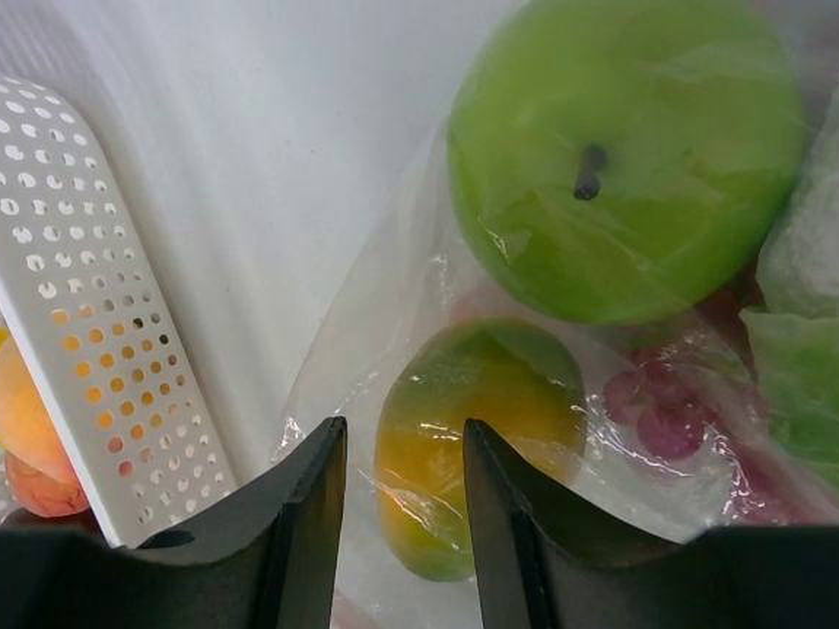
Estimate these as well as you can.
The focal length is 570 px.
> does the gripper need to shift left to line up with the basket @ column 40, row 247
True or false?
true
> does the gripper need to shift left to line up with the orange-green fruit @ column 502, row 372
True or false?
false
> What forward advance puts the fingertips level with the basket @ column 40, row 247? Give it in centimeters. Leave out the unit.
10.0
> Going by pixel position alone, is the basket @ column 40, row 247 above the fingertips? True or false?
true
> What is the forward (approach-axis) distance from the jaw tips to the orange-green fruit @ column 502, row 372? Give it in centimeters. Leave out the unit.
1.9
